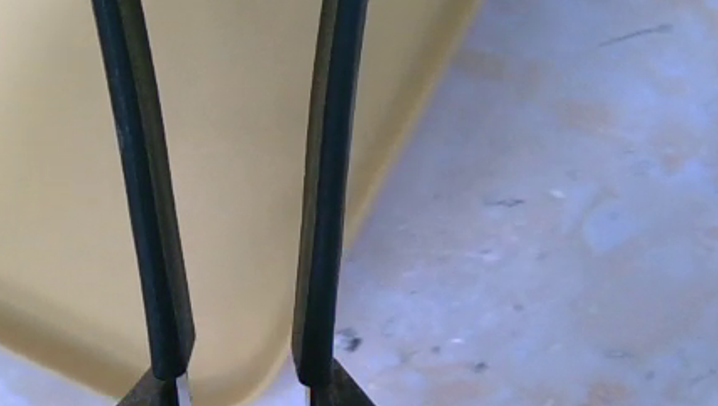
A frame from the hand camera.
Question: For this image, is the camera closer to point (124, 114) or not, when compared with point (213, 47)?
Answer: Yep

Question: At what distance from the camera does point (633, 371) appear (centimetres)?
Answer: Roughly 23.6cm

Question: Please report the distance between the lens and point (130, 54). (Unit: centimetres)
Answer: Roughly 10.7cm

Question: What's the depth of point (629, 388) in this frame (centimetres)?
Answer: Roughly 23.8cm

Question: Depth of point (482, 83) from the viewer (centimetres)?
Answer: Roughly 21.4cm

Question: Quick one: depth of point (423, 41) (centimetres)?
Answer: Roughly 20.0cm

Question: Measure how far point (482, 83) and point (124, 114) are from each other. (Unit: centimetres)
Answer: Roughly 12.8cm

